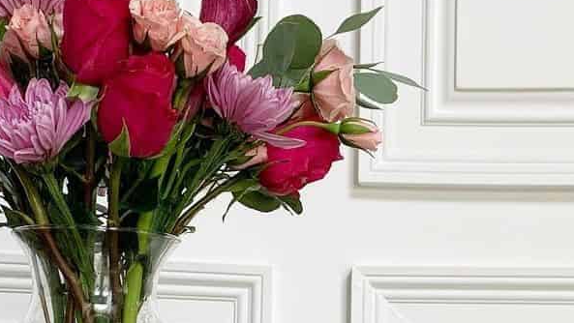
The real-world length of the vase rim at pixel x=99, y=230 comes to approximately 10.4 centimetres.
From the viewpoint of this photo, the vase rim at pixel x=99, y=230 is 94.8 centimetres away.
